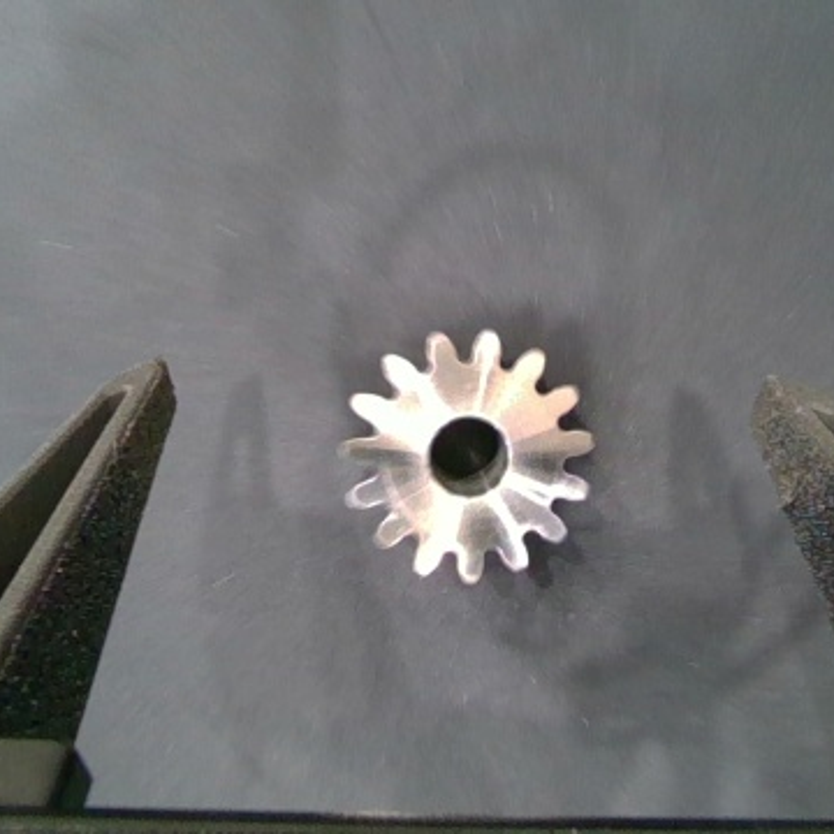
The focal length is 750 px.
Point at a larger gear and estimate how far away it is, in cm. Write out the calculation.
Position in the image: (469, 452)
Edge pixels: (360, 462), (582, 452)
Size in the image = sqrt((582 - 360)**2 + (462 - 452)**2) = 222 px
True size ~ 4.4 cm
Distance = focal length * true size / size in the image = 750 * 4.4 / 222 = 14.9 cm
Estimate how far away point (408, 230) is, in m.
0.176
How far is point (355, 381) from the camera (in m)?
0.179
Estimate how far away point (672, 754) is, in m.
0.184
